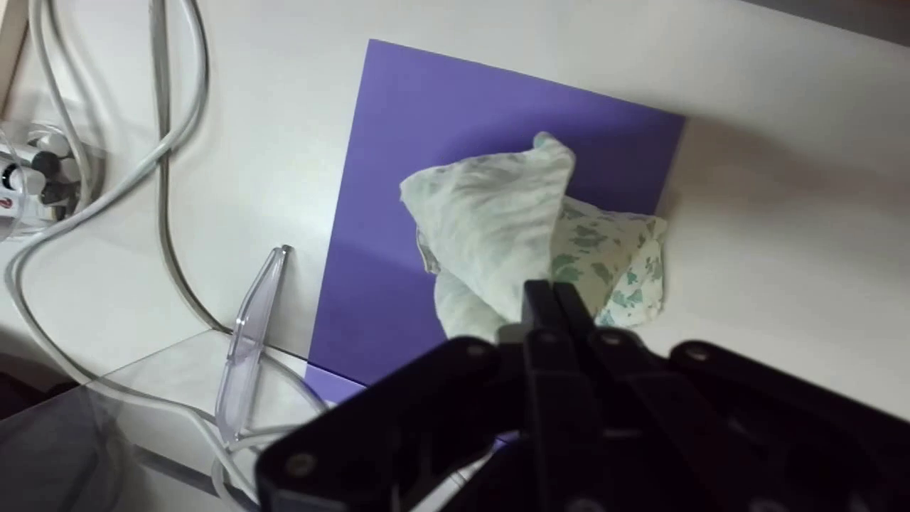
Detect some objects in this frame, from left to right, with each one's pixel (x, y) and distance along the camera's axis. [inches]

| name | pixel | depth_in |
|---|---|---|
| clear plastic panel | [237, 390] | 19.4 |
| white cable | [292, 377] | 19.7 |
| purple square sheet | [416, 110] | 16.9 |

